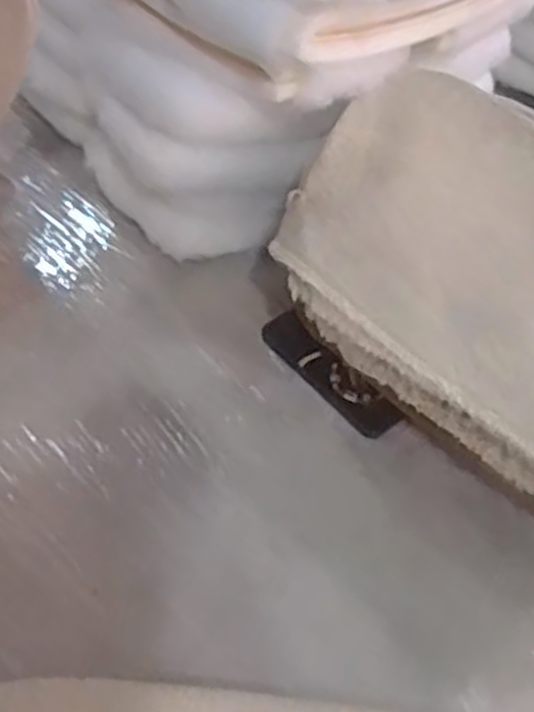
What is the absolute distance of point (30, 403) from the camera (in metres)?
0.751

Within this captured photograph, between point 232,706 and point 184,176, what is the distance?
0.488 m

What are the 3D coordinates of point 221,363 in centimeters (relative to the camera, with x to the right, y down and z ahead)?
(-4.5, 0.7, 81.5)

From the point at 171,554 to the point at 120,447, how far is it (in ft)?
0.345

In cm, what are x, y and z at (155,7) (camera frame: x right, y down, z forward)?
(-11.2, -35.0, 78.8)

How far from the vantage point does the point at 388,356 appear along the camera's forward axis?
2.207 feet

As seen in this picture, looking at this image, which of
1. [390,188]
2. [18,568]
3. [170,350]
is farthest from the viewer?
[170,350]

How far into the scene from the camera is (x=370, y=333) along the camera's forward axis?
26.67 inches

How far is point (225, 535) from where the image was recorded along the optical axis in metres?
0.710

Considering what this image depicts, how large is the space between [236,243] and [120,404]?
9.46 inches

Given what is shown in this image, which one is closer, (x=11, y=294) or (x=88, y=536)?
(x=88, y=536)

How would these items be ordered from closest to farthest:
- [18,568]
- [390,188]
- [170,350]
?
[18,568] < [390,188] < [170,350]

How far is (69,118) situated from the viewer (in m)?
0.959

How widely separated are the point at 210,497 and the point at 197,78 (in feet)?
1.298

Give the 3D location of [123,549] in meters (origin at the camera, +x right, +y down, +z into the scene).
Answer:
(-0.120, 0.160, 0.692)

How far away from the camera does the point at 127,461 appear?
0.728 meters

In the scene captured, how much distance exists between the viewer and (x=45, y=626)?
65.0 cm

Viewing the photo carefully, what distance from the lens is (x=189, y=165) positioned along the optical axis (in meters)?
0.810

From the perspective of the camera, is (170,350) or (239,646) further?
(170,350)

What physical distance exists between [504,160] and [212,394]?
0.357 meters

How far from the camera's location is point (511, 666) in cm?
66.5

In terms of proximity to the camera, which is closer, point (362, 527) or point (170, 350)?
point (362, 527)

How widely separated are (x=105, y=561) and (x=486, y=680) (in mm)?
314
